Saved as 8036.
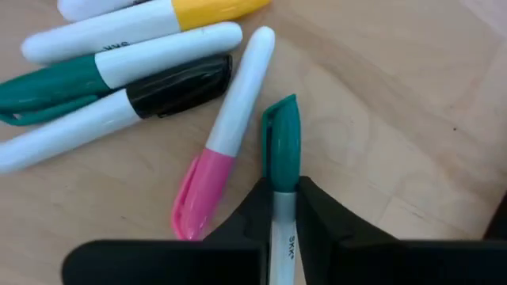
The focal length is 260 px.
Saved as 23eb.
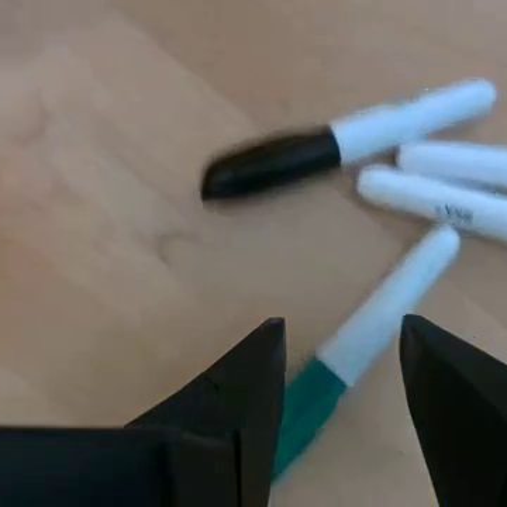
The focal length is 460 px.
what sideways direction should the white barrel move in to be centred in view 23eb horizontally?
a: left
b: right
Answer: a
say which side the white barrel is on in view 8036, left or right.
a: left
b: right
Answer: a
